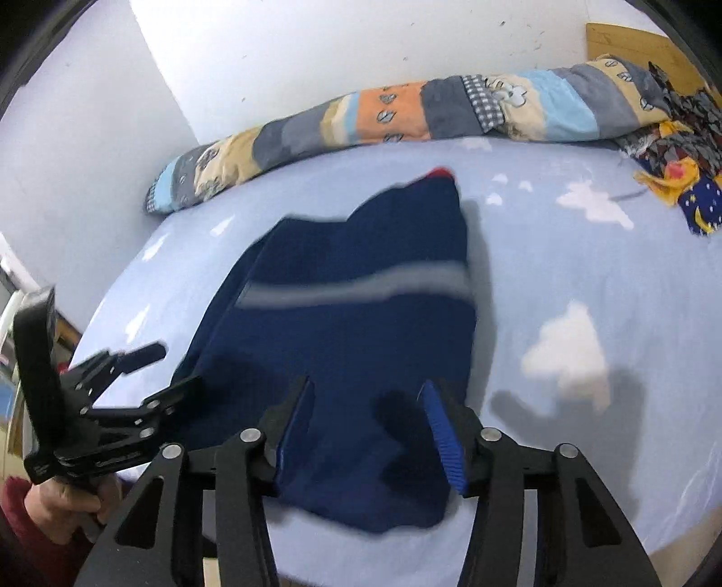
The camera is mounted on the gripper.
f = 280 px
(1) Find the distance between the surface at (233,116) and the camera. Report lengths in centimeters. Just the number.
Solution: 89.5
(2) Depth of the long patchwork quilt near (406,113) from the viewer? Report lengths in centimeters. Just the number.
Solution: 47.2
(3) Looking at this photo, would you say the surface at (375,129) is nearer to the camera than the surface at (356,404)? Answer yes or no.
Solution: No
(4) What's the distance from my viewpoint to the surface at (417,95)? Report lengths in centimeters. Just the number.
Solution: 46.6
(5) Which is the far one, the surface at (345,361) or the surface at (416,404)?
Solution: surface at (345,361)
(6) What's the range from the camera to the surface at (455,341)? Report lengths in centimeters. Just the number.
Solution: 20.1
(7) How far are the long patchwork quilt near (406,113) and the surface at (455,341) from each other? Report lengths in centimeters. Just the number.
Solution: 51.4
